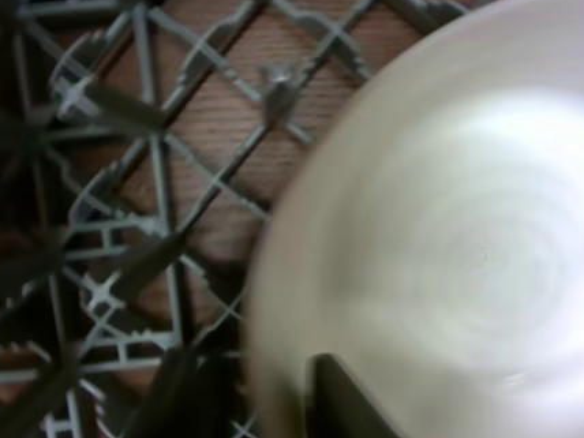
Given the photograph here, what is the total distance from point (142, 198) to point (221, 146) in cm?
4.2

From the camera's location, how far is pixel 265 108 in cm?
19.8

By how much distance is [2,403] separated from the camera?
19.7 cm

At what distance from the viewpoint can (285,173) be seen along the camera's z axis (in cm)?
20.2

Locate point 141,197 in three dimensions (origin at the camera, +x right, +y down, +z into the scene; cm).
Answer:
(-6.8, -1.0, 19.5)

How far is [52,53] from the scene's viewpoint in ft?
0.607

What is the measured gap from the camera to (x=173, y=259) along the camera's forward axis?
0.193 m

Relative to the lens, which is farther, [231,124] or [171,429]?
[231,124]

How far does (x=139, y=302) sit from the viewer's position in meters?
0.198

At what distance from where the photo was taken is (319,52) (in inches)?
7.68

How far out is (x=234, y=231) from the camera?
20.1 centimetres

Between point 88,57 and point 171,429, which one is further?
point 88,57

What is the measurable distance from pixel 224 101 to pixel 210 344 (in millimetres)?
111

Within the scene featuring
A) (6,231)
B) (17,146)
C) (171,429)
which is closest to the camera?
(171,429)

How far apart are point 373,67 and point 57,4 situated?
0.137 m

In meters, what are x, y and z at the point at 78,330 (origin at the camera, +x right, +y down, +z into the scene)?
(-0.097, 0.051, 0.195)

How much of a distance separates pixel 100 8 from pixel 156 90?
39 mm

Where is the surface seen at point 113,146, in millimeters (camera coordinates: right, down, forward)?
(-79, -32, 192)

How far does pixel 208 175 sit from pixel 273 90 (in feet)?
0.157

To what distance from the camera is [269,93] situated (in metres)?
0.197

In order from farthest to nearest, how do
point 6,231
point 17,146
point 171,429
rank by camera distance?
1. point 6,231
2. point 17,146
3. point 171,429
